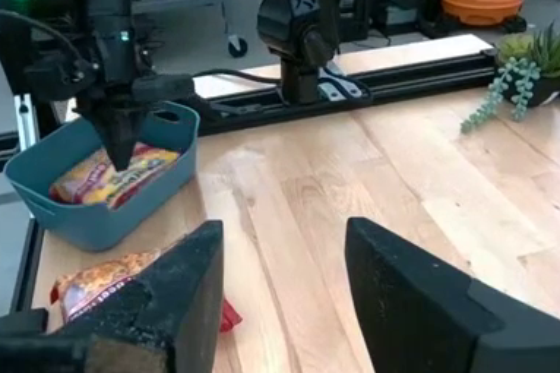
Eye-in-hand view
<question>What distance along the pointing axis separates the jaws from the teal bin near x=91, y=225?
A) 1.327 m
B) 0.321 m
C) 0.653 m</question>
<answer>B)</answer>
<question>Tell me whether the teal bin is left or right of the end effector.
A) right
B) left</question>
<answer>B)</answer>
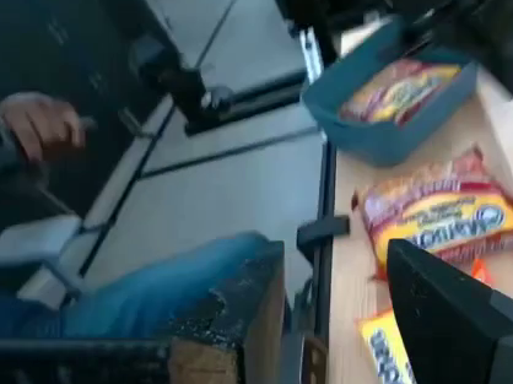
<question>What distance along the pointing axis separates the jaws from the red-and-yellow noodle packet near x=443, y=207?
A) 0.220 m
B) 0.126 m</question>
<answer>A)</answer>
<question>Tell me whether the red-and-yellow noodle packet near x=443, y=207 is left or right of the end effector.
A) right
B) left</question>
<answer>A)</answer>
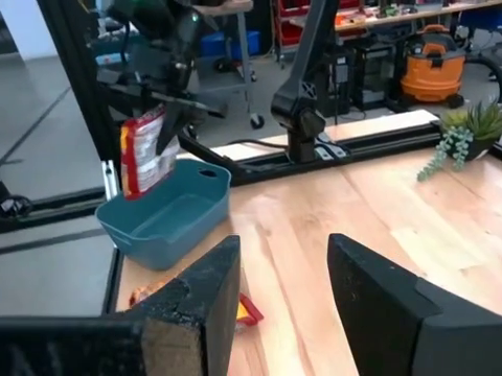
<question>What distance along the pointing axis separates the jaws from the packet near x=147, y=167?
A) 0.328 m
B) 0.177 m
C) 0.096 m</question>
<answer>A)</answer>
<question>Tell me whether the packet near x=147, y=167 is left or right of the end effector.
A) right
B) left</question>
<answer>B)</answer>
